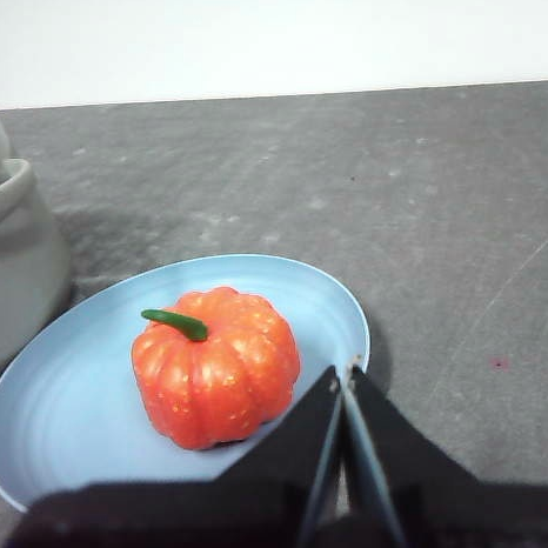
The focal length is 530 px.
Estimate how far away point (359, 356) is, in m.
0.281
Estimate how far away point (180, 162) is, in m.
0.592
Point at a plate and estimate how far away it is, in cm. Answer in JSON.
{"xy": [65, 408], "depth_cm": 29.3}
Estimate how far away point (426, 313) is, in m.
0.330
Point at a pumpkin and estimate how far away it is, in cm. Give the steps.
Position in the image: (215, 368)
Edges: (139, 386), (295, 344)
Span in pixels = √((295 − 139)² + (386 − 344)²) = 162 px
Real span ≈ 7.4 cm
Depth = focal length × real span / span in pixels = 530 × 7.4 / 162 = 24.2 cm
